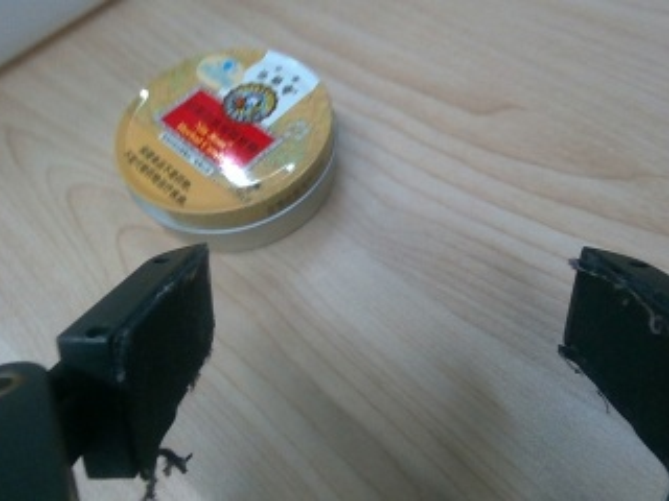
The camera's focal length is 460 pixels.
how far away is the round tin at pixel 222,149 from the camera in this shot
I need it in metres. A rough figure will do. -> About 0.14 metres.
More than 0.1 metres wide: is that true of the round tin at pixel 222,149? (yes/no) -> No.
